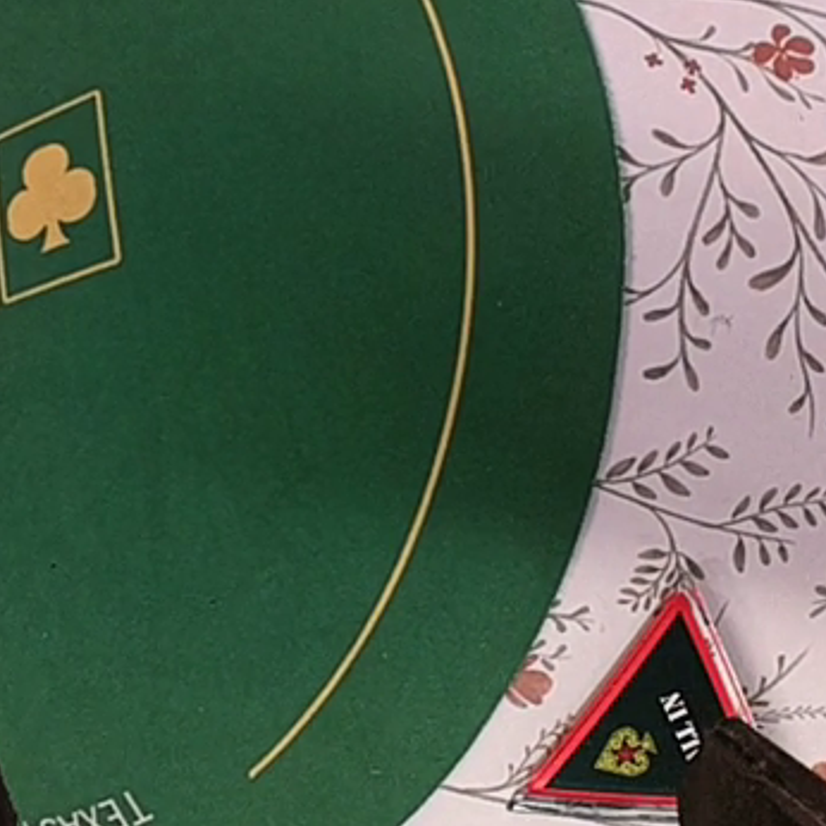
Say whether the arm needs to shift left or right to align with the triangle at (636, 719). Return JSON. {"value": "right"}
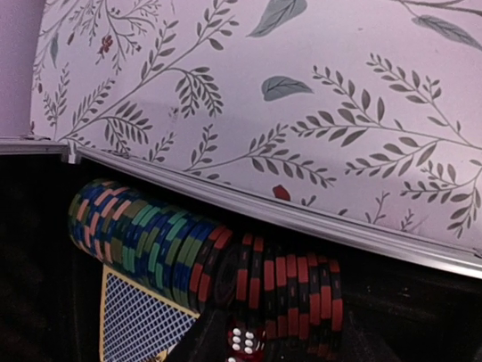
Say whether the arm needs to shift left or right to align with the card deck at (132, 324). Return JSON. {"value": "left"}
